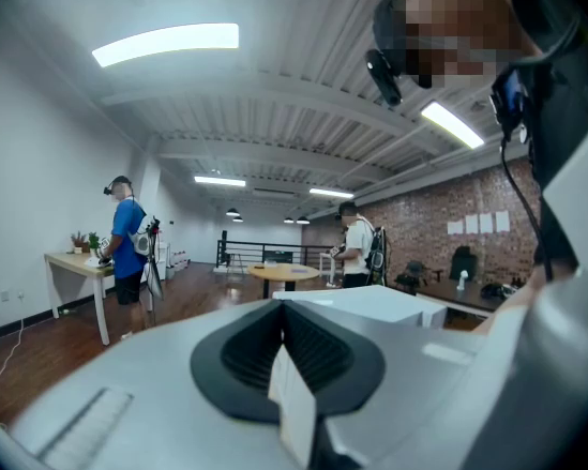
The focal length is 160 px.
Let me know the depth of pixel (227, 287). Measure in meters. Looks like 3.154 m.
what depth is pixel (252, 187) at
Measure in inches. Its depth is about 172.6 in.
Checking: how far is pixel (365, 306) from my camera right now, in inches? About 15.5 in.
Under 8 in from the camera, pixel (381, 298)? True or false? false
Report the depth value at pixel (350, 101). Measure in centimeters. About 147.0 cm from the camera.
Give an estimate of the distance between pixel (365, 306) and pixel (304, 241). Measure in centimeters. roughly 494.0 cm
